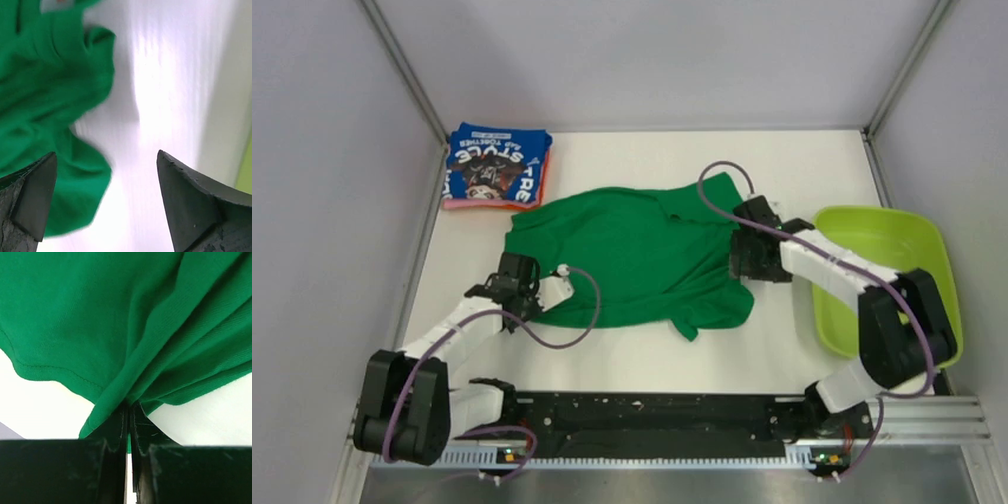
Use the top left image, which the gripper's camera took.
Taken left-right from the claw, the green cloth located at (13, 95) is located 7 centimetres to the left.
